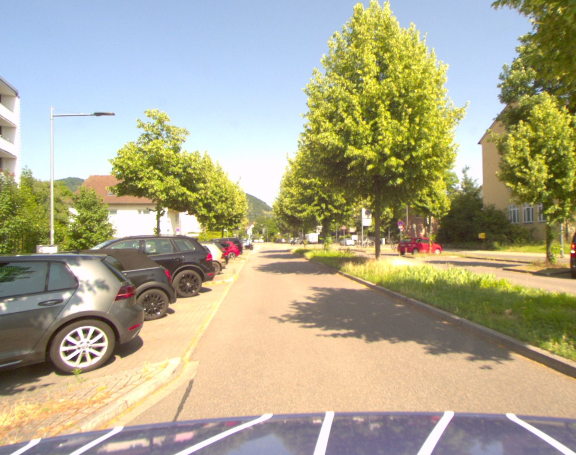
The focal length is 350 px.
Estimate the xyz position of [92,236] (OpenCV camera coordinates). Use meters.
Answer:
(-17.32, 0.82, 34.34)

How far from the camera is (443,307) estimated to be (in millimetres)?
6548

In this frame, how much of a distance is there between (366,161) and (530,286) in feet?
20.8

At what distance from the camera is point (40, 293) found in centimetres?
442

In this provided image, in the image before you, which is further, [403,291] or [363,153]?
[363,153]

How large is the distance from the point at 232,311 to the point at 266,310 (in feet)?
2.64

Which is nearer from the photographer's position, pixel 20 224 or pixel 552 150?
pixel 552 150

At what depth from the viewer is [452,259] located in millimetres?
23048

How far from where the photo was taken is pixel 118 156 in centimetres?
1182

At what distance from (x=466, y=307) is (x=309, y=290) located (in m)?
5.14

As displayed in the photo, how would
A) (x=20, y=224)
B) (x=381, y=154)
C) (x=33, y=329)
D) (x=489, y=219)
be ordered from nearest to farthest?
(x=33, y=329) → (x=381, y=154) → (x=20, y=224) → (x=489, y=219)

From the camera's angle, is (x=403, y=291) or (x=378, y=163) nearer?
(x=403, y=291)

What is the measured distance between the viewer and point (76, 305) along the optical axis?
4.51 m

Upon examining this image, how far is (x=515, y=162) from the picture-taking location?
13.8 metres

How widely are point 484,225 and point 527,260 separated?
539 inches

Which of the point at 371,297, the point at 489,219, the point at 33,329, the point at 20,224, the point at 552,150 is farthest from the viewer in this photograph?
the point at 489,219

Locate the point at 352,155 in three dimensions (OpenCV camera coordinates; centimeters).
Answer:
(207, -220, 1076)

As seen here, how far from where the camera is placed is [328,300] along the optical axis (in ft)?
29.4

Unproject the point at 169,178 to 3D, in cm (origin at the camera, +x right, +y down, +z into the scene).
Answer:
(-381, -163, 1239)

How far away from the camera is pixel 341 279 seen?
12.5m

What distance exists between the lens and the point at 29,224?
20641 mm

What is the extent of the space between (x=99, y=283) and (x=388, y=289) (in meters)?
6.64

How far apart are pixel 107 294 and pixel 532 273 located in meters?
13.8
